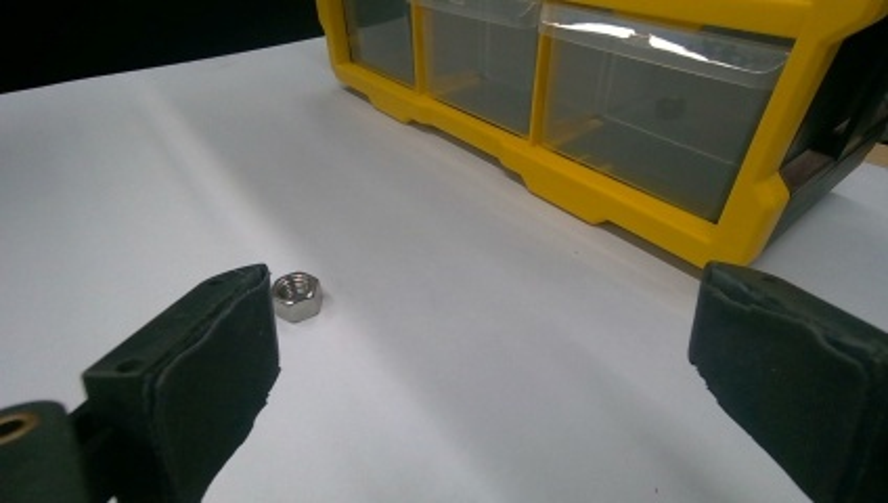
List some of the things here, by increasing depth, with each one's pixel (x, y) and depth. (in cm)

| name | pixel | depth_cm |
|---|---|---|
| yellow storage bin organizer | [702, 130] | 20.3 |
| silver metal hex nut | [296, 296] | 21.1 |

